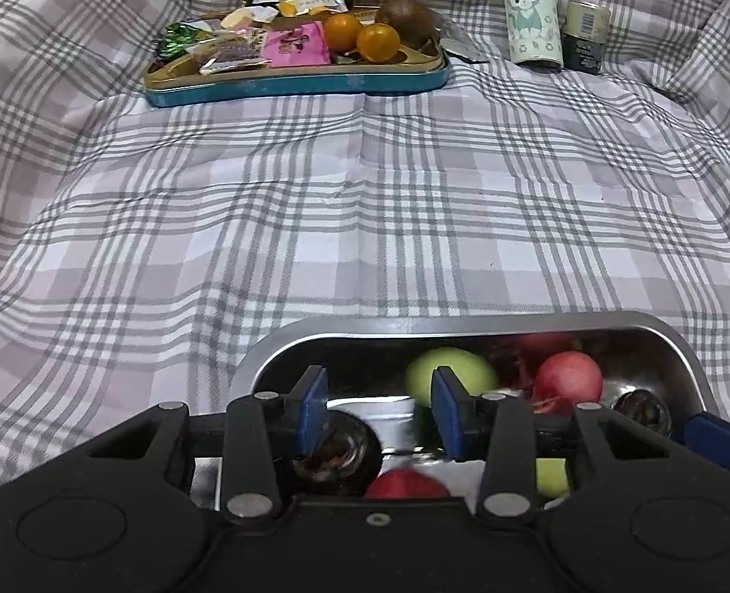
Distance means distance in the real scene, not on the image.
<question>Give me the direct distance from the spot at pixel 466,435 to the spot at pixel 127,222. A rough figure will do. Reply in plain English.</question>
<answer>Roughly 26 centimetres in a straight line.</answer>
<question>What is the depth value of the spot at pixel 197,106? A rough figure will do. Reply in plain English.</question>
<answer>The spot at pixel 197,106 sits about 34 centimetres away.</answer>
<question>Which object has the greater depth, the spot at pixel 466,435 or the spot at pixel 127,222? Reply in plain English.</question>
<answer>Farther: the spot at pixel 127,222</answer>
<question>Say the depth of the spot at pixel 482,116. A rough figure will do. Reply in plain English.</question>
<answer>About 34 centimetres.</answer>
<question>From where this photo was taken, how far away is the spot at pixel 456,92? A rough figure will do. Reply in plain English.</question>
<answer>36 centimetres or so.</answer>
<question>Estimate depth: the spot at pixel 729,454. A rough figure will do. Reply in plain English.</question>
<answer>Approximately 12 centimetres.</answer>
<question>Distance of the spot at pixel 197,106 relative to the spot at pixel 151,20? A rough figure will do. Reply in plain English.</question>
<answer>About 19 centimetres apart.</answer>
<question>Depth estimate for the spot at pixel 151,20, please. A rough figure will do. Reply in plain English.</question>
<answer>About 39 centimetres.</answer>
